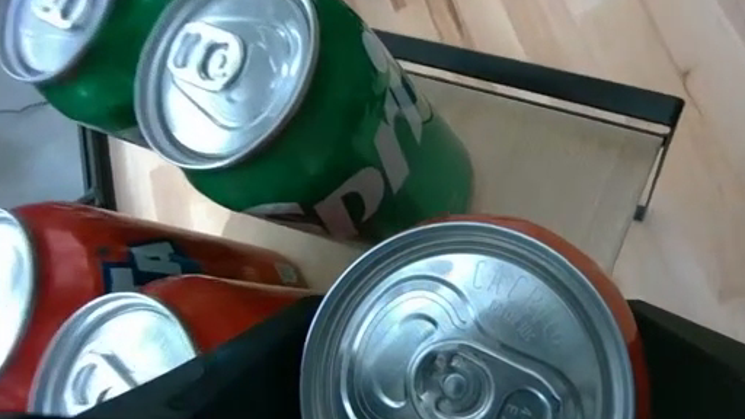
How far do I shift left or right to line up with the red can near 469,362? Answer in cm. 0.4 cm to the left.
